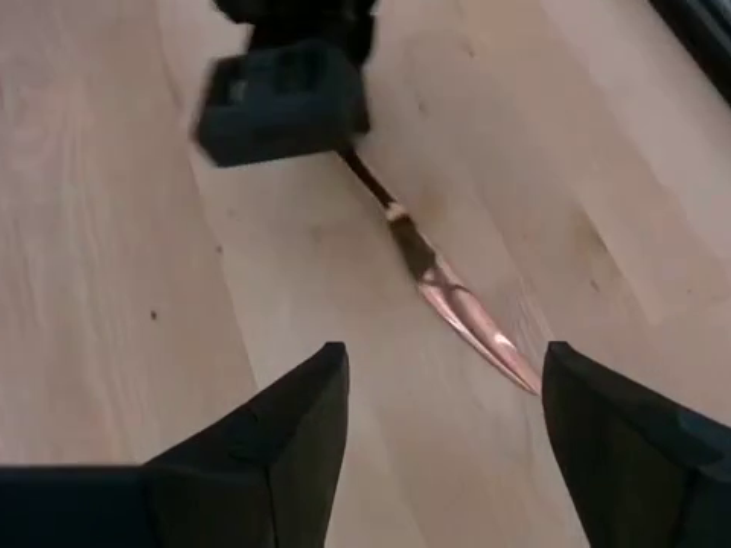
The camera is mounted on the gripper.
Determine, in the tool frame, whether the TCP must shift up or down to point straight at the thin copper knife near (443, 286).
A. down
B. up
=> A.
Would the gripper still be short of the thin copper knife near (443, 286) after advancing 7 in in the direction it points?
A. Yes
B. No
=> B.
